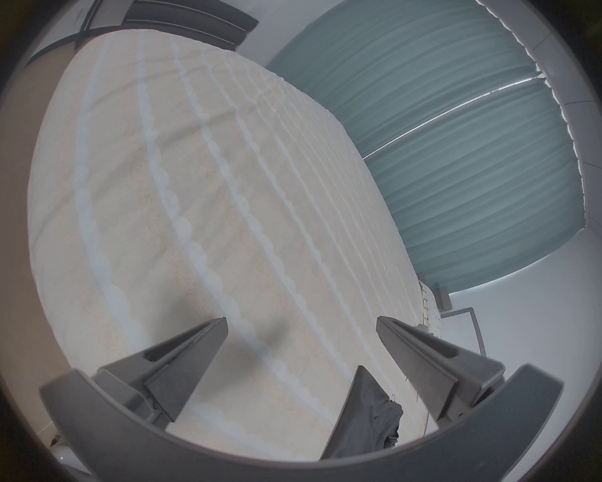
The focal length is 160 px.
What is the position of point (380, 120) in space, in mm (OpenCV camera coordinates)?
(704, -1068, 1140)

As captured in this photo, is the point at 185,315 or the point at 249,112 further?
the point at 249,112

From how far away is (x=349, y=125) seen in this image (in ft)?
4.263

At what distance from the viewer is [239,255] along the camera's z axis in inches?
6.44

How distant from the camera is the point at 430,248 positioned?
134.4cm

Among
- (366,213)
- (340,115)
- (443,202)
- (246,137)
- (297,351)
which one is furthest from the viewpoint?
(340,115)

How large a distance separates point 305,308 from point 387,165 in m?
1.542

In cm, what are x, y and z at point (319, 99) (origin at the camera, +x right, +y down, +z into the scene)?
(18.8, -142.3, 131.2)

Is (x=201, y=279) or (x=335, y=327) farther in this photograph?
(x=335, y=327)

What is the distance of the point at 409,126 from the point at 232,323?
1703 mm

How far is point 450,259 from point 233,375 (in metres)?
1.938

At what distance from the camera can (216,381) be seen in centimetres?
10.0

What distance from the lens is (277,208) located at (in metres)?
0.227

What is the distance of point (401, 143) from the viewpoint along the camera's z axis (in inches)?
44.98

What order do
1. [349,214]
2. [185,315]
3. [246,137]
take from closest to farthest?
1. [185,315]
2. [246,137]
3. [349,214]

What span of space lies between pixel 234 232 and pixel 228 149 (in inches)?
4.77

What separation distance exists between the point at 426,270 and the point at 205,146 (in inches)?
77.90

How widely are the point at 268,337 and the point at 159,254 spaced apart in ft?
0.418

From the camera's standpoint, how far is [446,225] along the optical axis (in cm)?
118.4

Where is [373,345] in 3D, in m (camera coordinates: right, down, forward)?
(0.161, 0.230, 0.302)

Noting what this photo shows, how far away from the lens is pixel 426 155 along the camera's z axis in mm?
1071

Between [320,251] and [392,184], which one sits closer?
[320,251]

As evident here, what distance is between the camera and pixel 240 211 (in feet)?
0.597
